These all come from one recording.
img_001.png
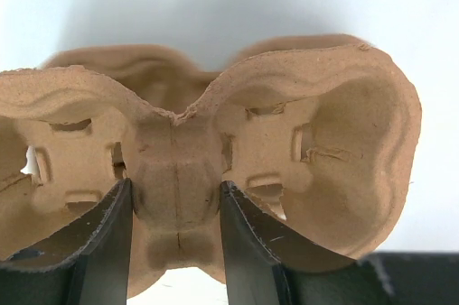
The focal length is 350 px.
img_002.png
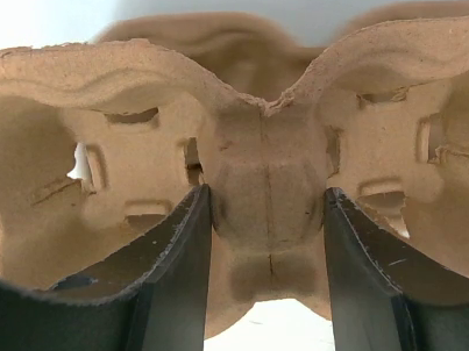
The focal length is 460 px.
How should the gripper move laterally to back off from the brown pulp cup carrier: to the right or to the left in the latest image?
left

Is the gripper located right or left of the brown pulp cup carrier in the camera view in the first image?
left

